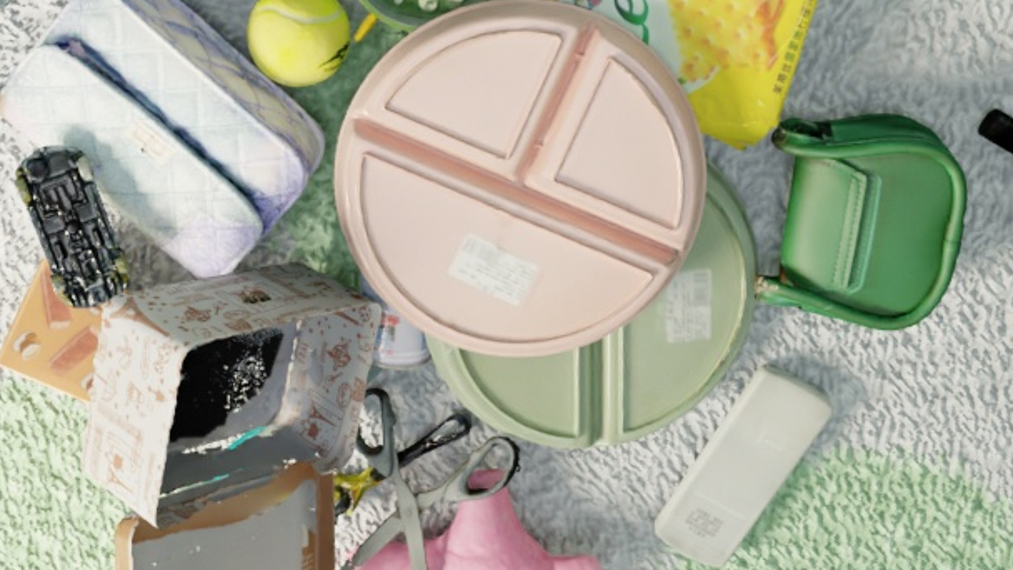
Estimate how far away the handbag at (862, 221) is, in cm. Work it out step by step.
Edge pixels: (872, 114), (872, 328)
Physical span across the view ≈ 13.6 cm
Apparent span = 328 - 114 = 214 px
Focal length ≈ 1530 px
Depth = focal length · physical span / apparent span = 1530 · 13.6 / 214 = 97.2 cm
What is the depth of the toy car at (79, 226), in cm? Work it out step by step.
Edge pixels: (44, 147), (101, 304)
Physical span across the view ≈ 10.5 cm
Apparent span = √((101 - 44)² + (304 - 147)²) = 167 px
Depth = focal length · physical span / apparent span = 1530 · 10.5 / 167 = 96.2 cm
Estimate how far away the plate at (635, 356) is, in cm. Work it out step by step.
Edge pixels: (458, 401), (749, 224)
Physical span across the view ≈ 22.3 cm
Apparent span = √((749 - 458)² + (401 - 224)²) = 341 px
Depth = focal length · physical span / apparent span = 1530 · 22.3 / 341 = 100.1 cm
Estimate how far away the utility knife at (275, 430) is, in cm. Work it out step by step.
Edge pixels: (170, 427), (360, 427)
Physical span across the view ≈ 13.4 cm
Apparent span = 360 - 170 = 190 px
Depth = focal length · physical span / apparent span = 1530 · 13.4 / 190 = 107.9 cm
